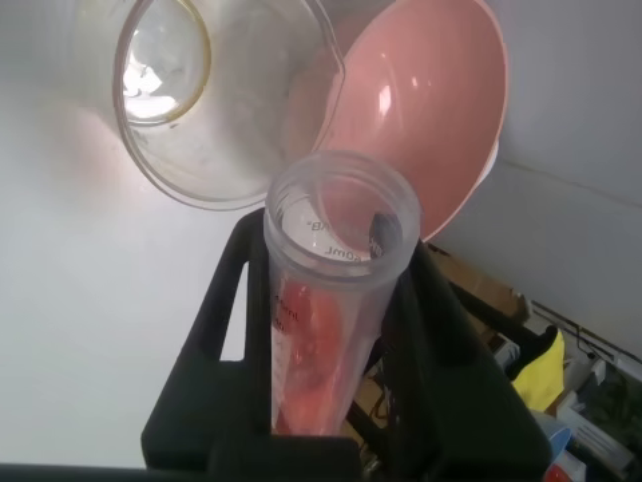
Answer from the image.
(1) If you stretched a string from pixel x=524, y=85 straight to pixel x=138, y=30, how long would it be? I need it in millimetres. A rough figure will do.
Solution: 293
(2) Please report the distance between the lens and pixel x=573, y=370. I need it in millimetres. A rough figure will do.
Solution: 2274
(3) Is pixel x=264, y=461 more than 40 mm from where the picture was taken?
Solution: Yes
